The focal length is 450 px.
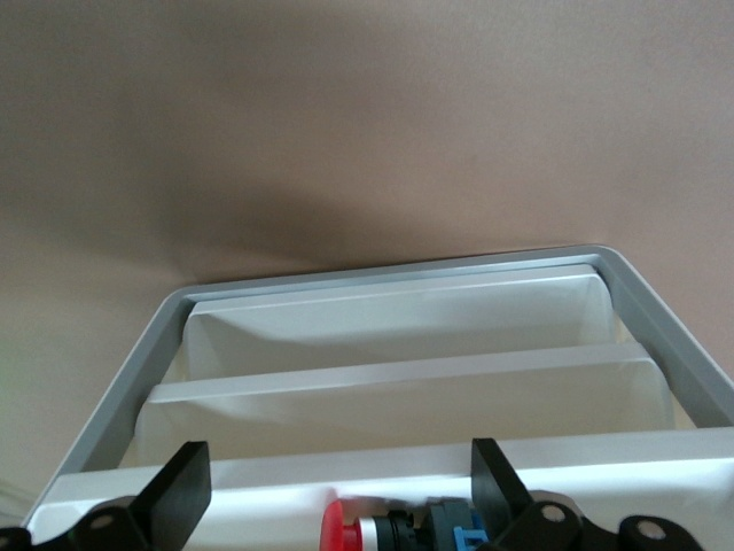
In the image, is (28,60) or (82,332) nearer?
(28,60)

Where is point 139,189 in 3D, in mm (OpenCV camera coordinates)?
(-135, -53, 257)

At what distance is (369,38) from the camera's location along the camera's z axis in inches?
8.21

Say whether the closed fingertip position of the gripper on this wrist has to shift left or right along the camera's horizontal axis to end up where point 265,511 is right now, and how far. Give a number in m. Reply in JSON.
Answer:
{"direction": "left", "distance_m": 0.030}

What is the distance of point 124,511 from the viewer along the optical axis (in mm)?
108

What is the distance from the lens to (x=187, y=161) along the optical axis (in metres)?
0.247

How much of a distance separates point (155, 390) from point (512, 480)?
185mm

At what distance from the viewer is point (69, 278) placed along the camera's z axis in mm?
297

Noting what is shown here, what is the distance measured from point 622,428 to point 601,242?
0.362ft

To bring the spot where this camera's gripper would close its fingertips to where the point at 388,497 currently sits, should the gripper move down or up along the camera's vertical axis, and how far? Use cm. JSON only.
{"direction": "down", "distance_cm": 1.9}

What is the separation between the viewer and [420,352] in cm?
29.1

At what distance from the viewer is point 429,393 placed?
21.8 cm

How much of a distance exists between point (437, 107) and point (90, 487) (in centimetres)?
23.0

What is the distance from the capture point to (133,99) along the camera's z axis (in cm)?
22.7

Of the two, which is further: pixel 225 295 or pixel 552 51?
pixel 225 295

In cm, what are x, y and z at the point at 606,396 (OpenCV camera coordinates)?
(11.5, 5.6, 21.5)

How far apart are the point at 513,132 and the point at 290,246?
0.474 feet

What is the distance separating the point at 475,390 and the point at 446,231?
0.325 ft

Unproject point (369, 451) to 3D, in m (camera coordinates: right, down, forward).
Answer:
(0.000, 0.068, 0.176)

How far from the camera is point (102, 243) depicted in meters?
0.280

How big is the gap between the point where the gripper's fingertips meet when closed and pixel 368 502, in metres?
0.023

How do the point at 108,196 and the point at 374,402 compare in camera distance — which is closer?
the point at 374,402

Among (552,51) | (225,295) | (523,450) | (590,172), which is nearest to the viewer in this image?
(523,450)

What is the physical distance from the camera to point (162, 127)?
0.773ft

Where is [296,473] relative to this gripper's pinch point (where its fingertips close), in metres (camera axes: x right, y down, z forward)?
(-0.018, 0.012, 0.005)

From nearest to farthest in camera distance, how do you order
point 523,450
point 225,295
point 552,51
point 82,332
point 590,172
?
point 523,450, point 552,51, point 590,172, point 225,295, point 82,332

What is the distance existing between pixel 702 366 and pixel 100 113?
31.2cm
